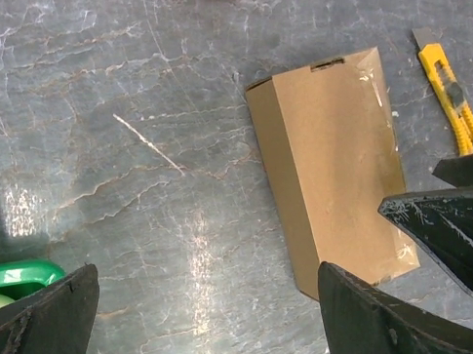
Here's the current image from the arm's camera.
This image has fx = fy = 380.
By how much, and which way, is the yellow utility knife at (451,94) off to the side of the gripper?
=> 23 centimeters right.
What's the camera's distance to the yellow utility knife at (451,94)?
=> 36 centimeters.
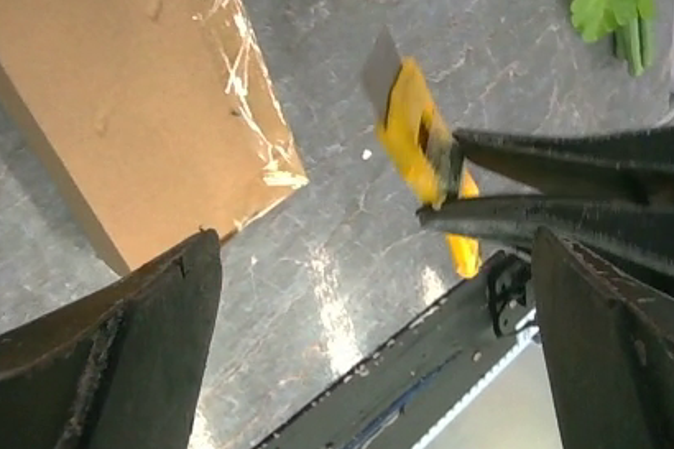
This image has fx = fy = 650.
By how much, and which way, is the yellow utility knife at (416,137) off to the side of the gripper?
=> 1 centimeter right.
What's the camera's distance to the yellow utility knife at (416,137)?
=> 16 centimeters.
